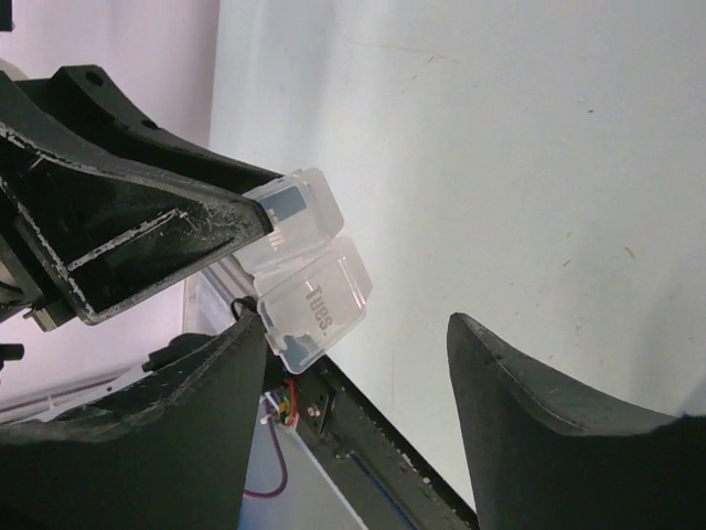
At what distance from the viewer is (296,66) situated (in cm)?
47.7

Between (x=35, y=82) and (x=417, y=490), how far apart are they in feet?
1.329

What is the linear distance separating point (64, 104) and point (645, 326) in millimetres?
306

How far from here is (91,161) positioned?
0.166 metres

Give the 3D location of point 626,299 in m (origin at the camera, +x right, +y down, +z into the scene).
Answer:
(0.154, 0.020, 0.263)

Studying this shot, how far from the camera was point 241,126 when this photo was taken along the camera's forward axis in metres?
0.584

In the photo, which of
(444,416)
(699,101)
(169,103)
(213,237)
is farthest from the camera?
(169,103)

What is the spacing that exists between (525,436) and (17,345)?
0.312 meters

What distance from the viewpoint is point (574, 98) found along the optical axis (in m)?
0.270

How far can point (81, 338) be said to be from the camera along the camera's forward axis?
29.50 inches

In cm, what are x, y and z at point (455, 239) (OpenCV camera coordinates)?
(7.6, -1.9, 35.2)

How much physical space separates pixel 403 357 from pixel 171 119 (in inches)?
18.50

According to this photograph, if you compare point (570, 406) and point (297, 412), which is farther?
point (297, 412)

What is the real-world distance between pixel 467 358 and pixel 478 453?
0.022 meters

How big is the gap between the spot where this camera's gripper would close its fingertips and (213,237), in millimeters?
62

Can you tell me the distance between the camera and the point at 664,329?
0.820 feet

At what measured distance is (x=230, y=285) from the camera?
0.668 metres

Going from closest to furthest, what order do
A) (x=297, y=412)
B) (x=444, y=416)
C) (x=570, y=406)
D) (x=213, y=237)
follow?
(x=570, y=406) < (x=213, y=237) < (x=444, y=416) < (x=297, y=412)

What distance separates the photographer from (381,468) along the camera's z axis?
0.458 m

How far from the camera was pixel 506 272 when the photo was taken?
321 millimetres

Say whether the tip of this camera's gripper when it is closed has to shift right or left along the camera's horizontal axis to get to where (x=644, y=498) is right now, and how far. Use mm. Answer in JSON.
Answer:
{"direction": "right", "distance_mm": 30}

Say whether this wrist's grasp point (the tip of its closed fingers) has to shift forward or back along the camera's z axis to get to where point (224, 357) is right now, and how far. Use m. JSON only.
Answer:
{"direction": "back", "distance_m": 0.047}

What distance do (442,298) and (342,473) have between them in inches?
10.05

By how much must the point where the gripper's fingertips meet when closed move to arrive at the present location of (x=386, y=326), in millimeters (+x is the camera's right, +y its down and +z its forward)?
(29, 37, 276)

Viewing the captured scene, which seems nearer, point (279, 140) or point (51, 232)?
point (51, 232)

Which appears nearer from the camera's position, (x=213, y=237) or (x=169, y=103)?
(x=213, y=237)

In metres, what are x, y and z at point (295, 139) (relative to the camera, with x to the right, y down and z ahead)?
(-0.060, -0.130, 0.496)
